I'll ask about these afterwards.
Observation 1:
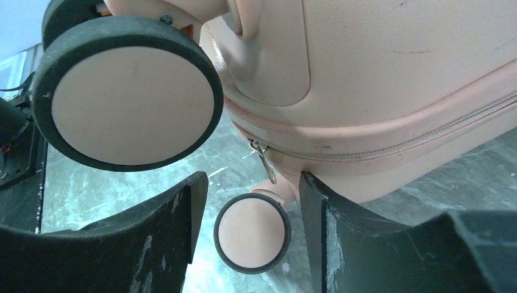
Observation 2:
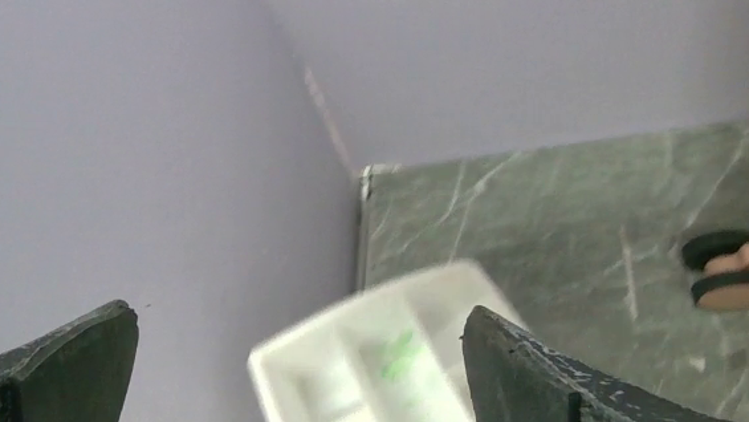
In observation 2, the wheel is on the right.
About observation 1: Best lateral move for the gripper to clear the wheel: right.
